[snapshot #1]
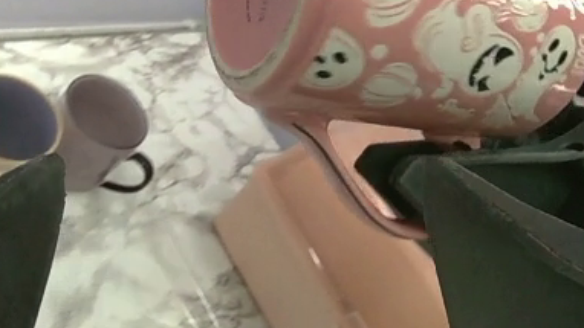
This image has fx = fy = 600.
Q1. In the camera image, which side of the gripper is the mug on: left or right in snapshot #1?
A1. left

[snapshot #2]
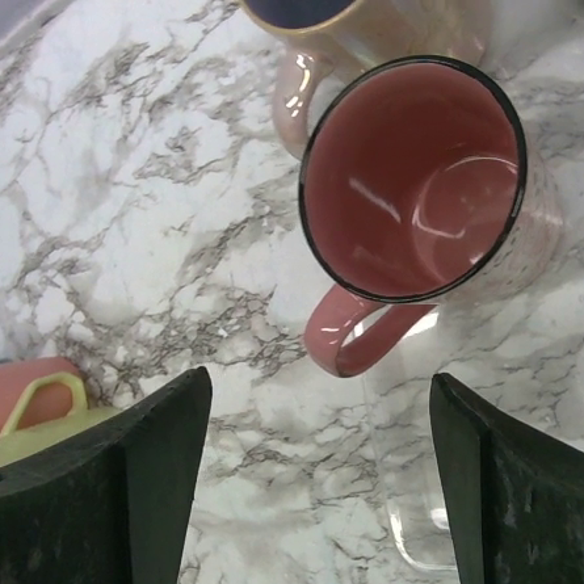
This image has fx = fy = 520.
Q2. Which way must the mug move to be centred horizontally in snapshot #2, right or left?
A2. left

